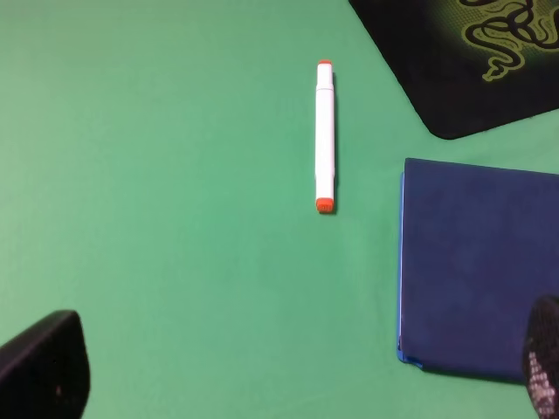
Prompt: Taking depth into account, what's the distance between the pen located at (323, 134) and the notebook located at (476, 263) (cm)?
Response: About 15.4 cm.

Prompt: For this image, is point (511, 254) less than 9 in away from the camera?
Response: No.

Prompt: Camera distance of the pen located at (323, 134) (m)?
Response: It's 0.431 m away.

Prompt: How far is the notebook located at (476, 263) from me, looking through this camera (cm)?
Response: 37.3 cm.

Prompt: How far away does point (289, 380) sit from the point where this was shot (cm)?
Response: About 34.4 cm.

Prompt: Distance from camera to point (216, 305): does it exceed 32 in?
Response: No.

